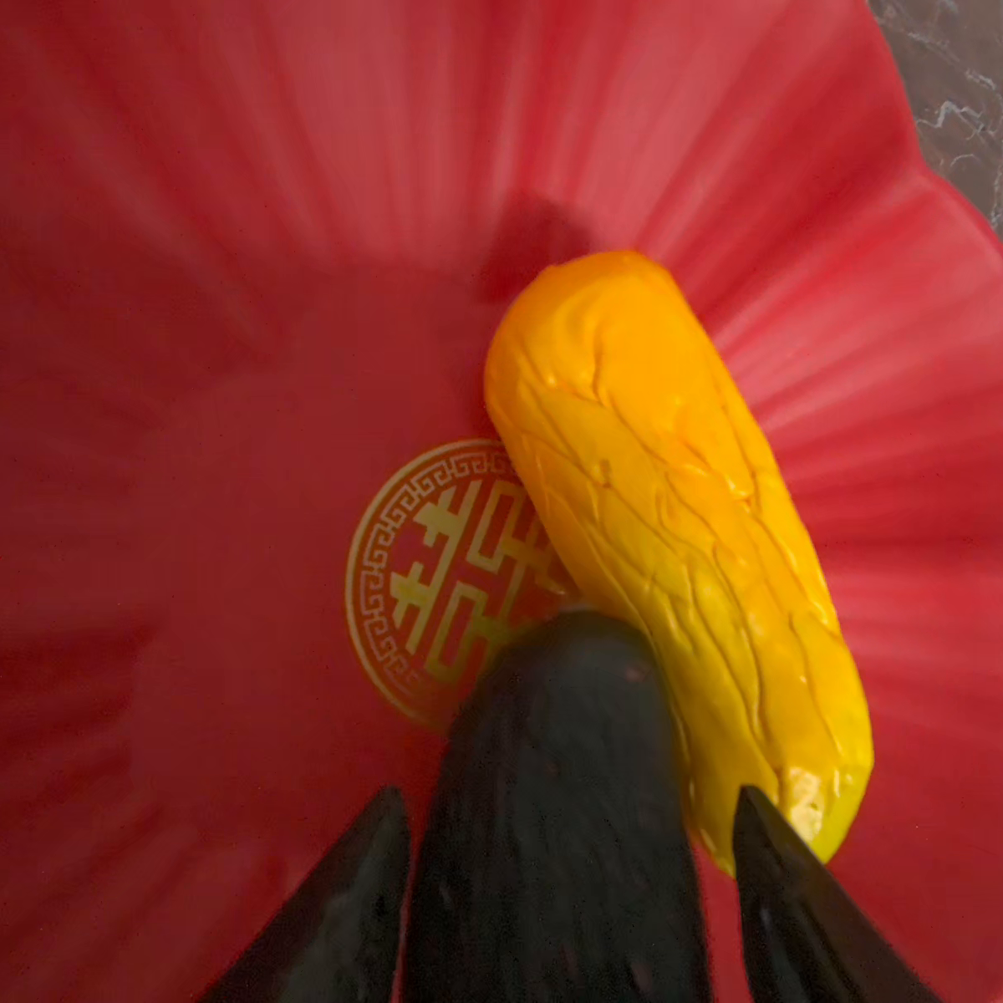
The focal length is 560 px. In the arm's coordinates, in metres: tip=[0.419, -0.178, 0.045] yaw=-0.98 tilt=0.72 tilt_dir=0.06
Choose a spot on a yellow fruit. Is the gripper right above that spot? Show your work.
Yellow fruit: at (641, 454)
Where the gripper would land: (564, 825)
Offset right in the image ~ 0.010 m
Offset up in the image ~ 0.057 m
Image right, in the arm's axes = (cos(yaw), sin(yaw)) = (cos(-0.98), sin(-0.98)) = (0.557, -0.830)
Image up, in the arm's axes = (-sin(yaw), cos(yaw)) = (0.830, 0.557)
Move = offset right * image right + offset up * image up = 0.010 * (0.557, -0.830) + 0.057 * (0.830, 0.557) = (0.053, 0.023) m
Goal = tip + move = (0.419, -0.178) + (0.053, 0.023) = (0.472, -0.155) m
Distance to move = sqrt(0.053**2 + 0.023**2) = 0.058 m
Lined up (within 0.02 m)? 0.058 >= 0.02, so no
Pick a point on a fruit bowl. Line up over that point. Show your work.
Fruit bowl: at (162, 558)
Where the gripper would land: (564, 825)
Offset right in the image ~ -0.065 m
Offset up in the image ~ 0.041 m
Image right, in the arm's axes = (cos(yaw), sin(yaw)) = (cos(-0.98), sin(-0.98)) = (0.557, -0.830)
Image up, in the arm's axes = (-sin(yaw), cos(yaw)) = (0.830, 0.557)
Move = offset right * image right + offset up * image up = -0.065 * (0.557, -0.830) + 0.041 * (0.830, 0.557) = (-0.002, 0.077) m
Goal = tip + move = (0.419, -0.178) + (-0.002, 0.077) = (0.417, -0.101) m
Distance to move = sqrt((-0.002)**2 + 0.077**2) = 0.077 m
Lined up already (within 0.02 m)? 0.077 >= 0.02, so no
